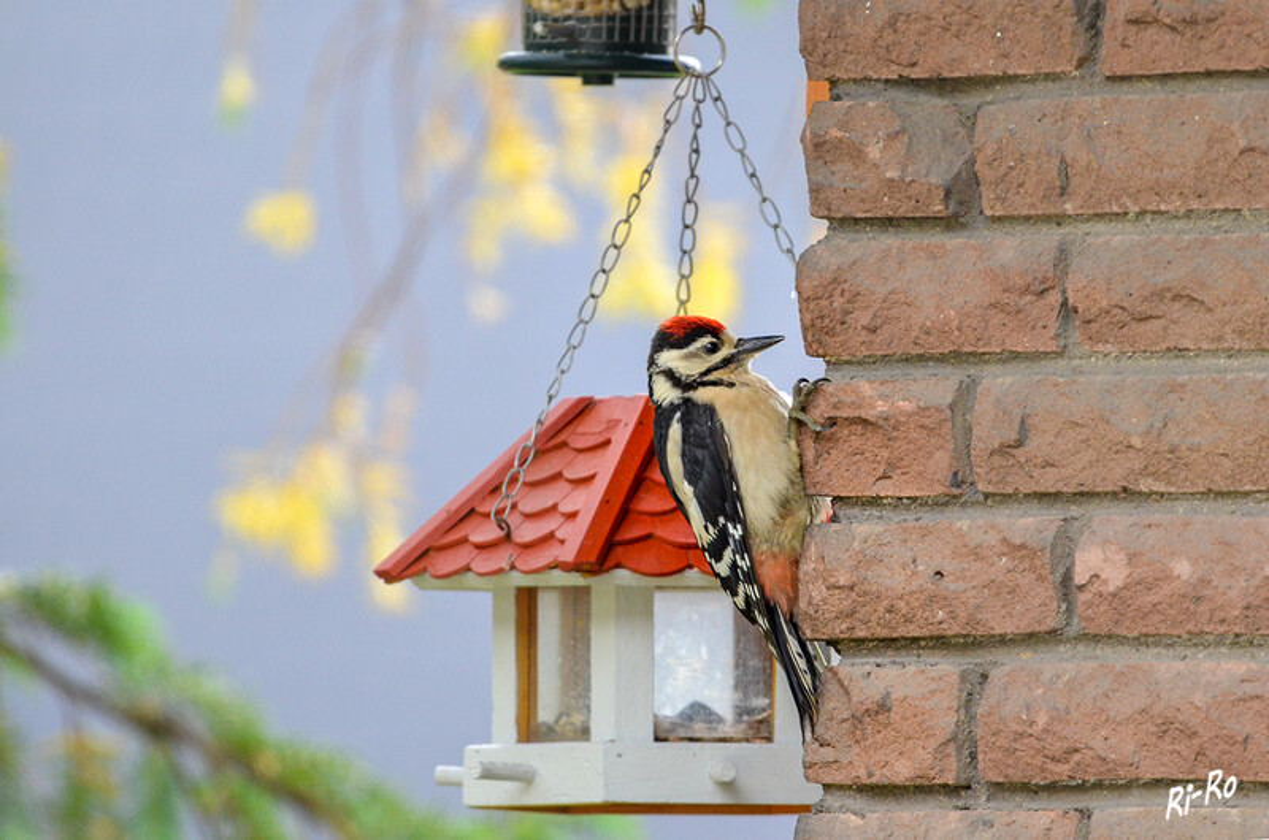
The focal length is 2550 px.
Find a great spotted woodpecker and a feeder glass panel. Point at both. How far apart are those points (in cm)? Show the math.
Great spotted woodpecker: at (736, 481), depth ≈ 125.6 cm
Feeder glass panel: at (708, 669), depth ≈ 135.4 cm
Offset in the image plane ≈ 10.3 cm
Depth offset = 135.4 - 125.6 = 9.8 cm
Distance = √(offset in the image plane² + depth offset²) = √(10.3² + 9.8²) = 14.2 cm
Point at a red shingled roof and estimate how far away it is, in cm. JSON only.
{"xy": [565, 504], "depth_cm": 129.1}
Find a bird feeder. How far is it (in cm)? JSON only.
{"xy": [608, 637], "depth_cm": 134.0}
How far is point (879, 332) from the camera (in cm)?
97.7
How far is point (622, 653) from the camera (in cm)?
133.9
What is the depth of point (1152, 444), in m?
0.947
